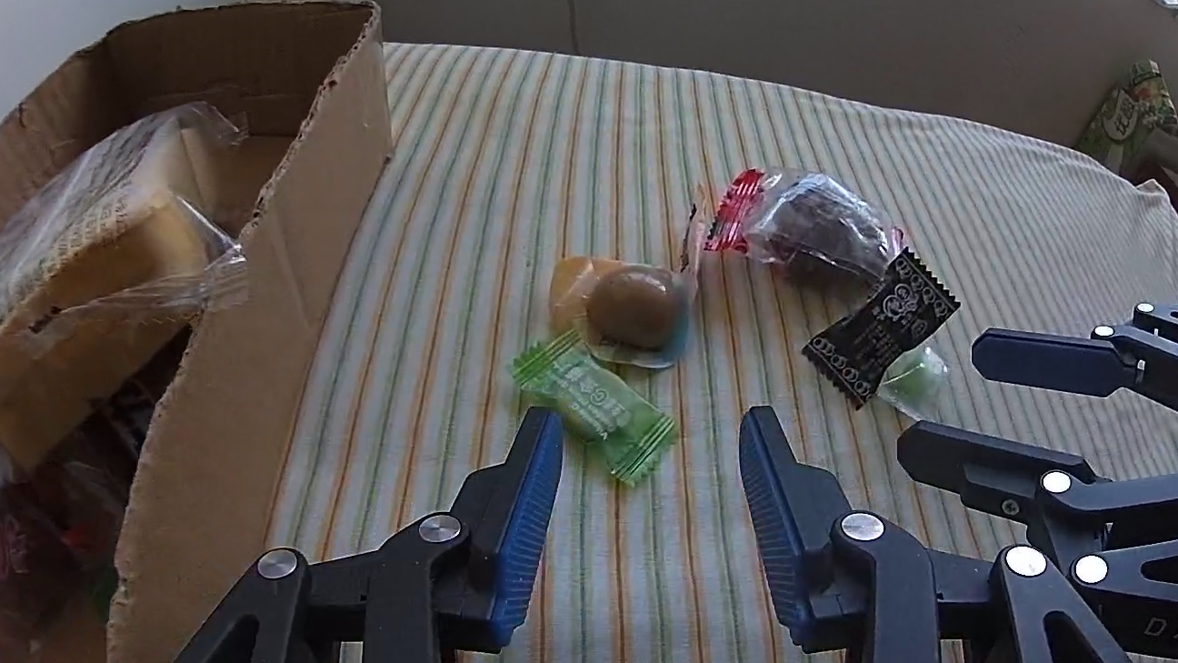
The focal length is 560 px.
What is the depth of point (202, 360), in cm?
7.7
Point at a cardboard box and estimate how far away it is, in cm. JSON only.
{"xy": [300, 69], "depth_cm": 17.7}
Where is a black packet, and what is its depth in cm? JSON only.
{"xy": [912, 303], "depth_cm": 17.3}
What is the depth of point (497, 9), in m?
0.559
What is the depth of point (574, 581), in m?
0.120
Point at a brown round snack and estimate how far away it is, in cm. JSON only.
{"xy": [633, 307], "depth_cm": 16.4}
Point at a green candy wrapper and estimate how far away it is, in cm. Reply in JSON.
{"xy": [558, 373], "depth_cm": 15.2}
